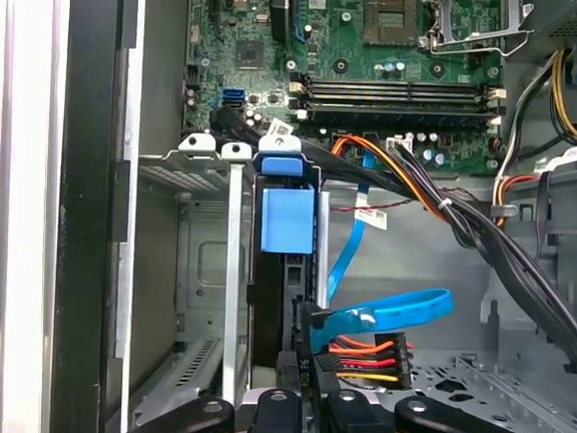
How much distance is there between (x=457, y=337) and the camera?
31.8 cm

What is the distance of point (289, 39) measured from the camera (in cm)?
29.4

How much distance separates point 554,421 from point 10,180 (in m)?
0.413

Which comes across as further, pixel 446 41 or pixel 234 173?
pixel 446 41

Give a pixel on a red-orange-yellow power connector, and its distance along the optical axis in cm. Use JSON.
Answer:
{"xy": [363, 359], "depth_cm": 17.2}

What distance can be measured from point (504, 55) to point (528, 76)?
43 millimetres

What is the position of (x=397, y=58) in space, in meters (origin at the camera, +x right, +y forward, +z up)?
(0.084, 0.309, 0.122)

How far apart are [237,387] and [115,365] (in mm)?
50

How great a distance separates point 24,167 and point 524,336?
1.333 feet

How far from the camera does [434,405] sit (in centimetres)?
11.0

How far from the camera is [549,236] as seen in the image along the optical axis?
30.3 cm

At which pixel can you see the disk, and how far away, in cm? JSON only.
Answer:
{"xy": [280, 292], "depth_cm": 16.7}

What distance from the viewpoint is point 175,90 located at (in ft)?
0.899

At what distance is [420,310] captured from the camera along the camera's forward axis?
185 mm

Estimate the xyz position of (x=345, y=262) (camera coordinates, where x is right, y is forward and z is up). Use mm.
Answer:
(35, 252, -29)

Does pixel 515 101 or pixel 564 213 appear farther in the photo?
pixel 515 101

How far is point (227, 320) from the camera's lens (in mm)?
166

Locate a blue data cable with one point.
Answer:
(393, 308)

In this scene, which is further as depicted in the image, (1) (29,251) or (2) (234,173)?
(1) (29,251)

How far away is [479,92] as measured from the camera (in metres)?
0.300
